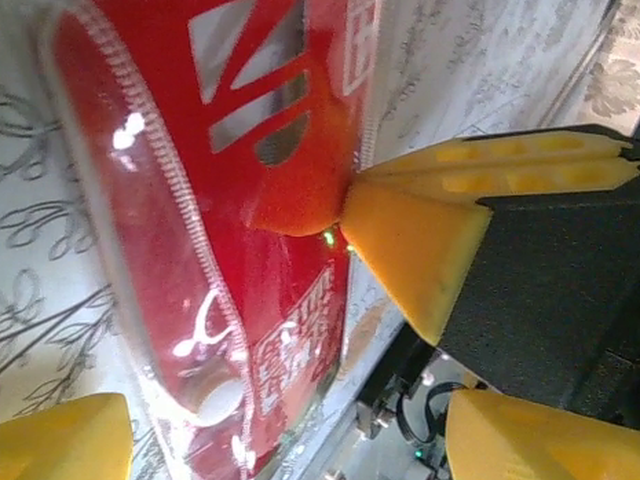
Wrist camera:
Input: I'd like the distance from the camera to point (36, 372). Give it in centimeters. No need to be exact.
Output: approximately 8 centimeters
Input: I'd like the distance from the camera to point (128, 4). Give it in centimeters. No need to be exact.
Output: approximately 6 centimeters
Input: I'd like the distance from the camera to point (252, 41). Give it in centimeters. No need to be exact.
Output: approximately 8 centimeters
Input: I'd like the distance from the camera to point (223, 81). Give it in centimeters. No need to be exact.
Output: approximately 8 centimeters
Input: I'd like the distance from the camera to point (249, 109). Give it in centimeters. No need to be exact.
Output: approximately 9 centimeters
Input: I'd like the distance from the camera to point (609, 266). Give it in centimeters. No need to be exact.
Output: approximately 11 centimeters
